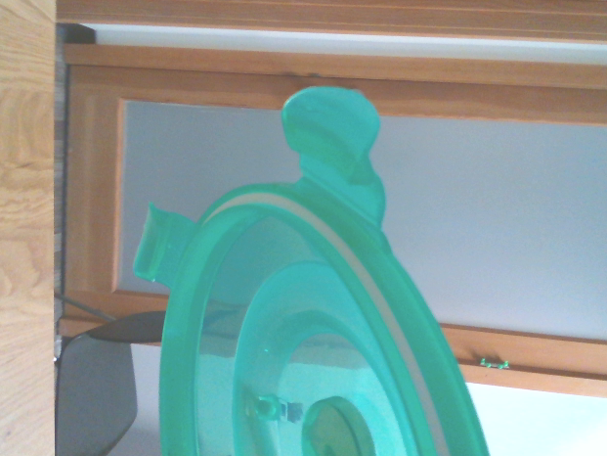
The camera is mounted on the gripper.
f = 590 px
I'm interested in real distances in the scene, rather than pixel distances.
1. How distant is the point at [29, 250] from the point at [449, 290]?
Best guess: 163 cm.
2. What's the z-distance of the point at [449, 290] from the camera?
It's roughly 194 cm from the lens.
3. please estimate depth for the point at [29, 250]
Its depth is about 47 cm.
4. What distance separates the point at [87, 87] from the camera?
It's roughly 206 cm from the lens.
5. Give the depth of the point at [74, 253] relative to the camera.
It's 211 cm away.
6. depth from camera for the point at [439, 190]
Its depth is about 192 cm.
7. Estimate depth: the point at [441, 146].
190 cm.
